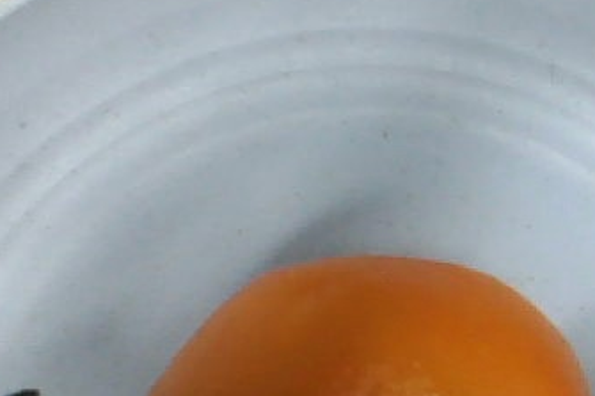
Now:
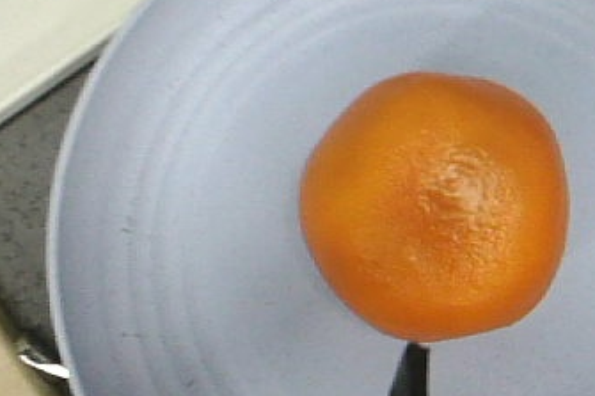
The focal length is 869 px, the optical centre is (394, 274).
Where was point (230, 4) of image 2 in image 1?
[28, 104]
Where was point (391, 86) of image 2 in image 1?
[289, 292]
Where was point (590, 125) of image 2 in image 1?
out of view
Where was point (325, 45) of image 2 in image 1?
[195, 166]
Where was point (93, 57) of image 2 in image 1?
out of view
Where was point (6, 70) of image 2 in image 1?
out of view
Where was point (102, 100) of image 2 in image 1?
out of view
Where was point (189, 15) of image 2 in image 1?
out of view
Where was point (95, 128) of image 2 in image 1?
out of view
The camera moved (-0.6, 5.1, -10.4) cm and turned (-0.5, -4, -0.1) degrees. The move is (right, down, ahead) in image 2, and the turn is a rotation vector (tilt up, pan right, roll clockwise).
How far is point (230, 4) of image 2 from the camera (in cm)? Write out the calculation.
Match in image 1: (28, 104)
Lens distortion: small
Corrected for the turn = (28, 104) rotated by (0.5, 4, 0.1) degrees = (97, 100)
Parallax in x = 97 − 230 = -133 px
Pixels from centre = 97 − 394 = -297 px
Depth = (focal length × move right − pixels from centre × move ahead) / parallax = (869 × (-0.6) − (-297) × (-10.4)) / (-133) = (-521.4 − 3088.8) / (-133) = -3610.2 / (-133) = 27.1 cm
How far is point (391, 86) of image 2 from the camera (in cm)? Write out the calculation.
Match in image 1: (289, 292)
Lens distortion: small
Corrected for the turn = (289, 292) rotated by (0.5, 4, 0.1) degrees = (350, 284)
Parallax in y = 284 − 86 = 198 px
Pixels from centre = 284 − 274 = 10 px
Depth = (focal length × move down − pixels from centre × move ahead) / parallax = (869 × 5.1 − 10 × (-10.4)) / 198 = (4431.9 − (-104)) / 198 = 4535.9 / 198 = 22.9 cm
